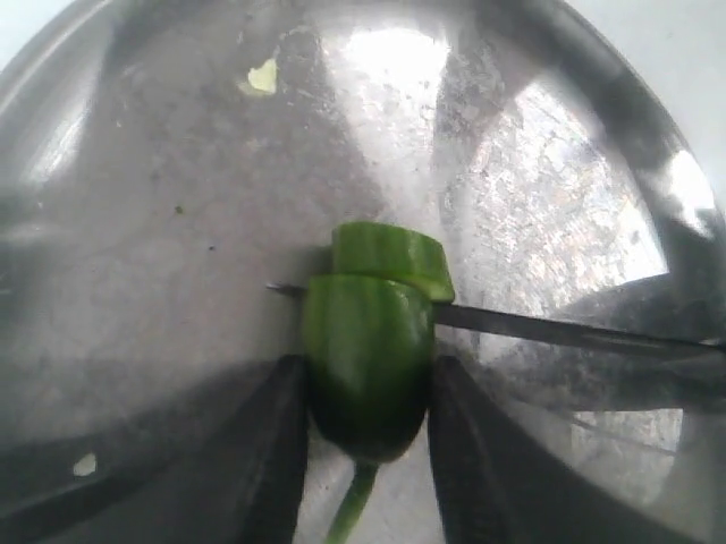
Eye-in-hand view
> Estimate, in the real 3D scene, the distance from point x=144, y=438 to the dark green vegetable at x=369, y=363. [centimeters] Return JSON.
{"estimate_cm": 4.7}
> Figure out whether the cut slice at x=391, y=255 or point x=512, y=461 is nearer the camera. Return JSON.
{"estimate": "point x=512, y=461"}
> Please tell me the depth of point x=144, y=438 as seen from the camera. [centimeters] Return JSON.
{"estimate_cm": 11.1}
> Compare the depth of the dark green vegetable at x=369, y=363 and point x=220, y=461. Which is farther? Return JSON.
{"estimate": "dark green vegetable at x=369, y=363"}
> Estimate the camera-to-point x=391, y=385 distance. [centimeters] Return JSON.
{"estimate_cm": 10.7}
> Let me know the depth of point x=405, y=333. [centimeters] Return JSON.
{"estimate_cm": 11.1}
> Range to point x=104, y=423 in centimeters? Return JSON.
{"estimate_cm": 10.8}
